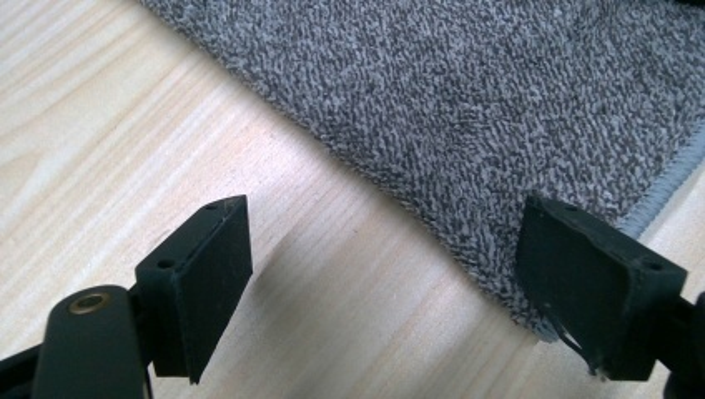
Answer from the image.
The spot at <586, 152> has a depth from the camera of 9.7 centimeters.
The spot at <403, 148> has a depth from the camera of 10.2 centimeters.
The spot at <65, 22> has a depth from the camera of 14.9 centimeters.
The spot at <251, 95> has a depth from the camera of 13.1 centimeters.
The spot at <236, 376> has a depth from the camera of 10.1 centimeters.
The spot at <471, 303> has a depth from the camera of 10.2 centimeters.
